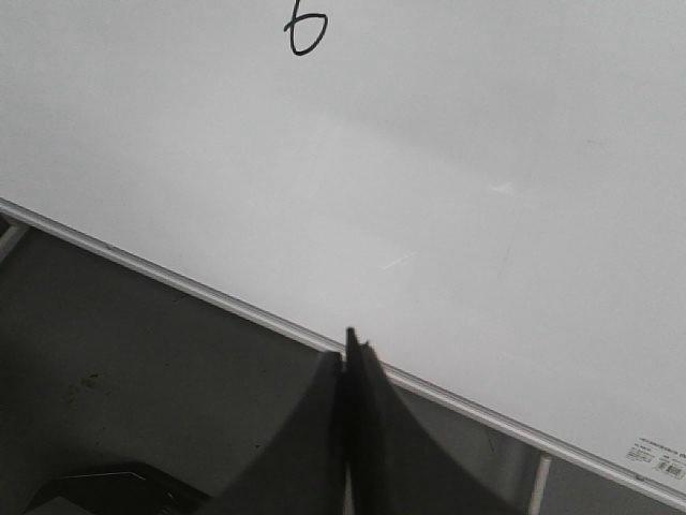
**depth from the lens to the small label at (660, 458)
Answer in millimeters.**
430

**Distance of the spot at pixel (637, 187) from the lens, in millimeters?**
345

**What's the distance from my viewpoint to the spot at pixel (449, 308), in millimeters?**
433

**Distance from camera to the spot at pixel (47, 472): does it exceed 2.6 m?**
No

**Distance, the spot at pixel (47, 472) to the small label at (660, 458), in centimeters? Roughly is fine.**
111

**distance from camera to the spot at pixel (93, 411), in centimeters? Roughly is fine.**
115

